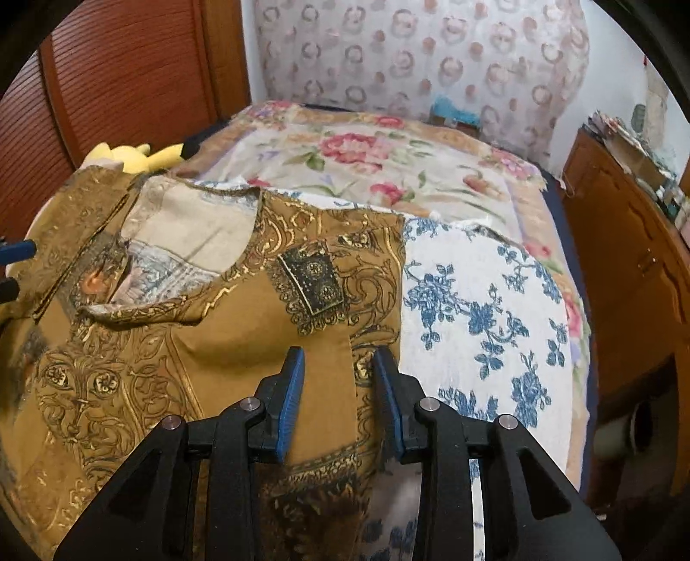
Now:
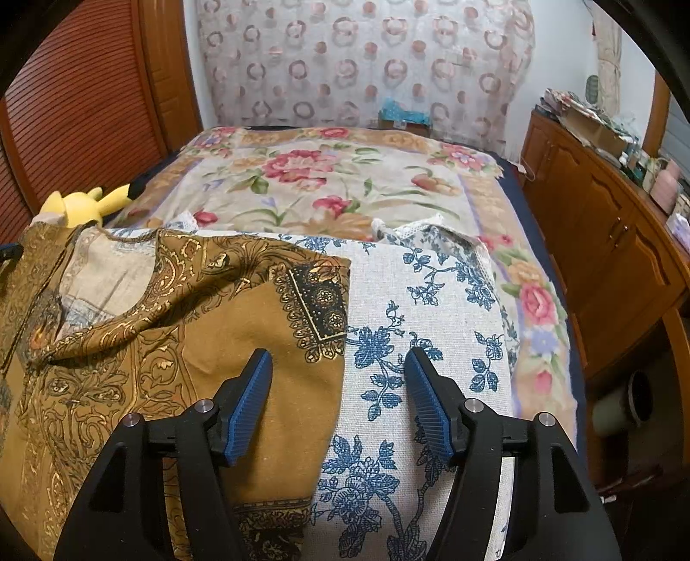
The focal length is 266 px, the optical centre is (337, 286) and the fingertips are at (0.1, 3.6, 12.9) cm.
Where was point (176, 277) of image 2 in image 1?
[283, 242]
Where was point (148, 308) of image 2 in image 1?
[252, 271]
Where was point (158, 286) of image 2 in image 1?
[261, 248]
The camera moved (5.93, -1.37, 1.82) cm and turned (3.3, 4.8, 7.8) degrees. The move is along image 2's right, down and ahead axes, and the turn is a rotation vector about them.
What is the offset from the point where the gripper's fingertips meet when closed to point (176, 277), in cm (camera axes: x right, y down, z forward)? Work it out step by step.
Same point in image 1: (283, 242)
Lens distortion: too large to triangulate
Depth ≈ 14.9 cm
Right of the camera ≈ -10.4 cm
Down from the camera ≈ -0.6 cm
Offset = (right, down, depth) − fingertips = (-10.4, -0.6, 14.9) − (0.1, 3.6, 12.9) = (-10.5, -4.2, 2.0) cm
Would closing now pinch that exact spot? no
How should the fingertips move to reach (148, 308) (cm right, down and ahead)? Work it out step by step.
Same point in image 1: (252, 271)
Lens distortion: too large to triangulate
Depth ≈ 13.6 cm
Right of the camera ≈ -12.0 cm
Down from the camera ≈ 1.4 cm
Offset = (right, down, depth) − fingertips = (-12.0, 1.4, 13.6) − (0.1, 3.6, 12.9) = (-12.1, -2.2, 0.7) cm
Would closing now pinch that exact spot? no
